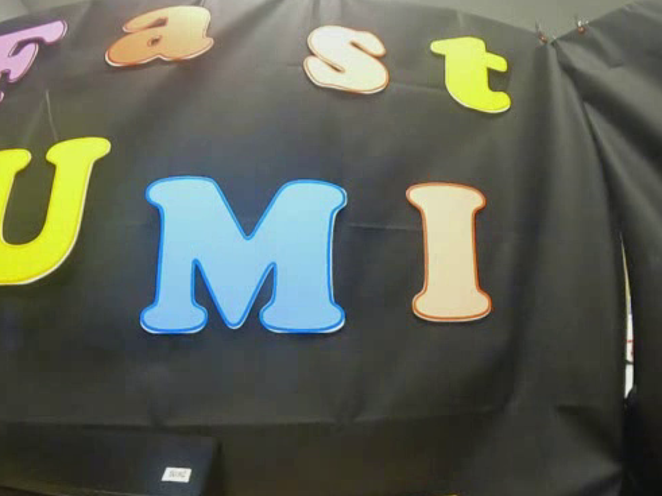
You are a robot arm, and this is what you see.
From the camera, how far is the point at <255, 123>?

30.9 in

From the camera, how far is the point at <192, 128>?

29.9 in

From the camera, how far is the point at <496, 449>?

27.3 in

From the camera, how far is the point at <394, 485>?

25.7 in

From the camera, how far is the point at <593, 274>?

31.3 in

